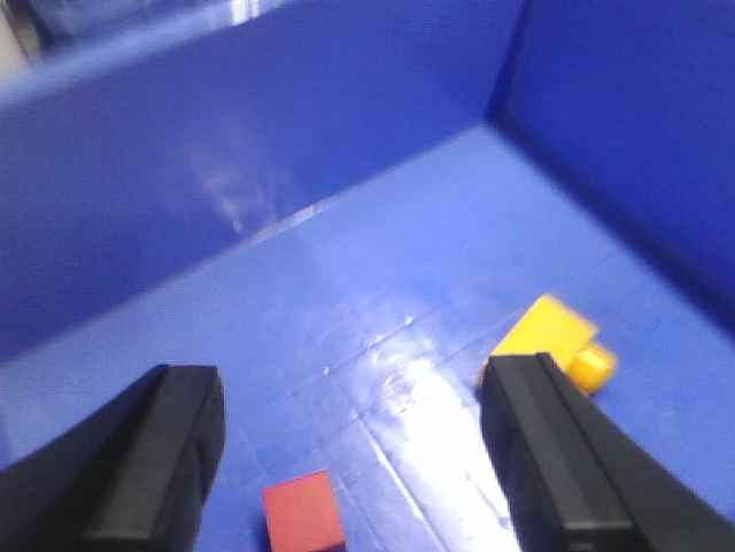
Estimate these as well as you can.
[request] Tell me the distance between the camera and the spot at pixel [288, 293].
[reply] Roughly 39.7 centimetres
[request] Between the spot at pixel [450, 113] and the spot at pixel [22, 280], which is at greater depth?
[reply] The spot at pixel [450, 113]
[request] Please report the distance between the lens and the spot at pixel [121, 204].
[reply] Roughly 33.9 centimetres
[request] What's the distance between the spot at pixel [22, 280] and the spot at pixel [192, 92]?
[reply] Roughly 15.0 centimetres
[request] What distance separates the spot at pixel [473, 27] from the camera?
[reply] Roughly 40.4 centimetres
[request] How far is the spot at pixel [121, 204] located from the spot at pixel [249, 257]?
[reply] Roughly 10.4 centimetres
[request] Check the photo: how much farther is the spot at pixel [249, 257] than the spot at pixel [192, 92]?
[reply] Roughly 10.0 centimetres
